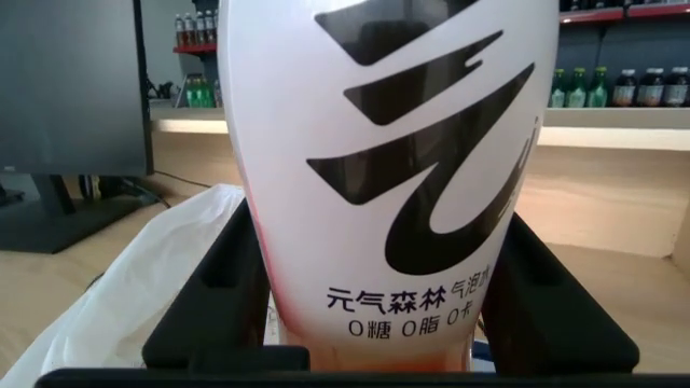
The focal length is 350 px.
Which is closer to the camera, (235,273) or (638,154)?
(235,273)

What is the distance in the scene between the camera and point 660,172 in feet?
1.298

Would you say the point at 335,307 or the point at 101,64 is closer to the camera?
the point at 335,307

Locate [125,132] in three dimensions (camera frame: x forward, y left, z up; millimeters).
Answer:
(508, 316, 88)

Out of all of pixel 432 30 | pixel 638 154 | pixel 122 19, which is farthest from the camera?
pixel 122 19

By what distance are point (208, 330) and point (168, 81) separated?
2.588 metres

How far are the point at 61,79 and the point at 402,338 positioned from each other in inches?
25.62

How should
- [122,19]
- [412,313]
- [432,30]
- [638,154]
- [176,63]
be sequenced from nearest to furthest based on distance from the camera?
[432,30], [412,313], [638,154], [122,19], [176,63]

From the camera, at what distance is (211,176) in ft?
2.155

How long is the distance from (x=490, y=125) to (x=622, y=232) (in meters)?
0.496

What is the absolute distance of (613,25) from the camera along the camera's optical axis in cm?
150.8

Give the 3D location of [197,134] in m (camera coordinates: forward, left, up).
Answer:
(0.629, 0.261, 0.105)

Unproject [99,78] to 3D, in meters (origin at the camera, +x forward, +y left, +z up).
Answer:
(0.506, 0.353, 0.166)

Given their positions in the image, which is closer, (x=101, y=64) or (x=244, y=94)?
(x=244, y=94)

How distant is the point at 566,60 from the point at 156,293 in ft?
6.212

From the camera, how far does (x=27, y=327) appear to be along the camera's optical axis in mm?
377

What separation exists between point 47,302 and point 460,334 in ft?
1.681

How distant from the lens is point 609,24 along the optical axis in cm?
150.4

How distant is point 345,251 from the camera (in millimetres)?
66

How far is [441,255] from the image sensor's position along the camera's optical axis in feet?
0.220

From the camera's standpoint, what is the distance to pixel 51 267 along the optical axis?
1.597ft

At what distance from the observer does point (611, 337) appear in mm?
67

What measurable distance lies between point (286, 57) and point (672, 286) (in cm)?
49.4
